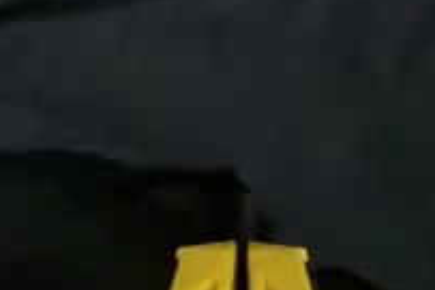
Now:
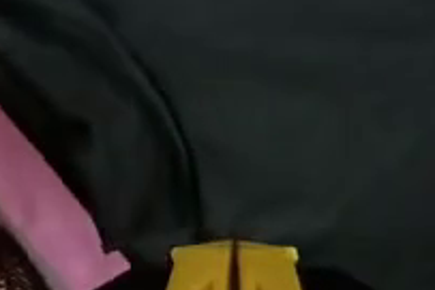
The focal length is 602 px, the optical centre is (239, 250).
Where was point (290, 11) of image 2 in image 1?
[243, 209]
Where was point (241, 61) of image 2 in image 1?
hidden
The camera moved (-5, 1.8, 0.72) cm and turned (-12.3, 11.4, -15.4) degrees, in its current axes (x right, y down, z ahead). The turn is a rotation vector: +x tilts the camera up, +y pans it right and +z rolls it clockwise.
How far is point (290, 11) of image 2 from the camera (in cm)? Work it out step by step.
In image 1: (243, 209)
Lens distortion: too large to triangulate
Depth by eye ~ 20.7 cm
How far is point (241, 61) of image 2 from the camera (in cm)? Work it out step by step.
In image 1: hidden, so can't triangulate
Depth by eye ~ 21.0 cm
